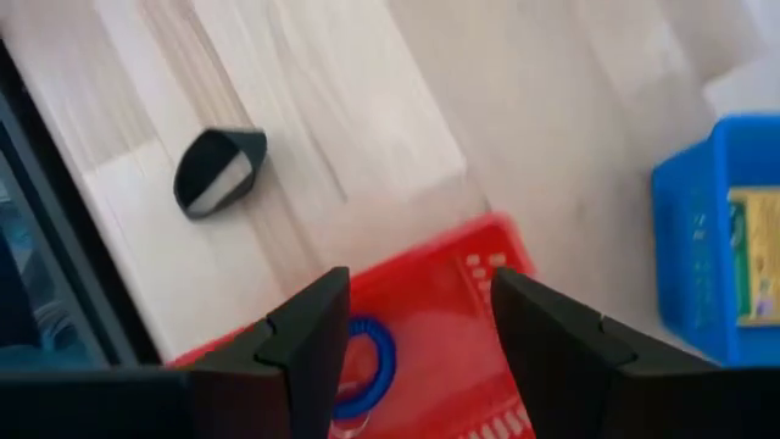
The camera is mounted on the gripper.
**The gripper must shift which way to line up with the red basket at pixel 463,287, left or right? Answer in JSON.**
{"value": "right"}

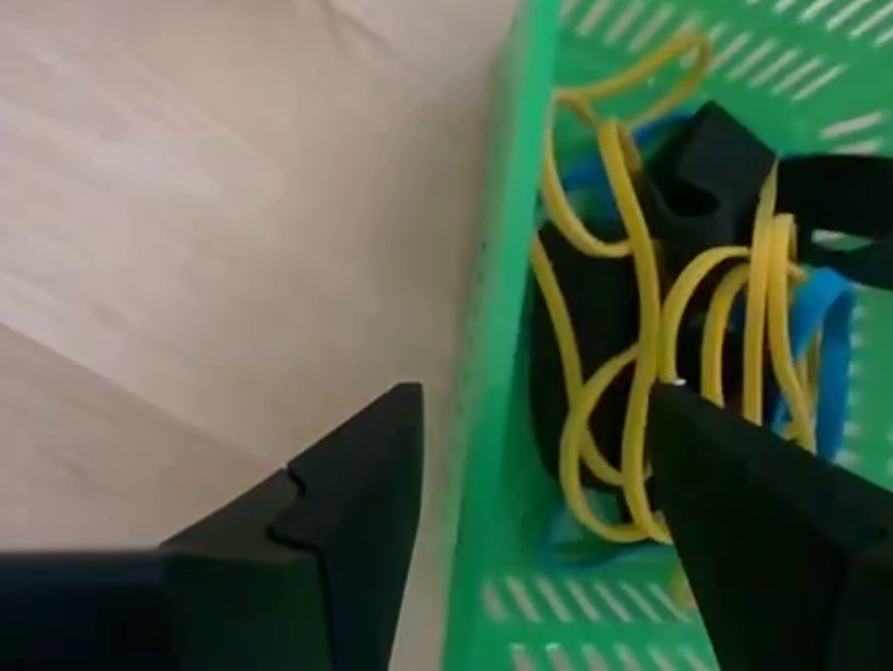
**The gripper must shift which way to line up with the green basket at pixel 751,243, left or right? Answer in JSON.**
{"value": "right"}

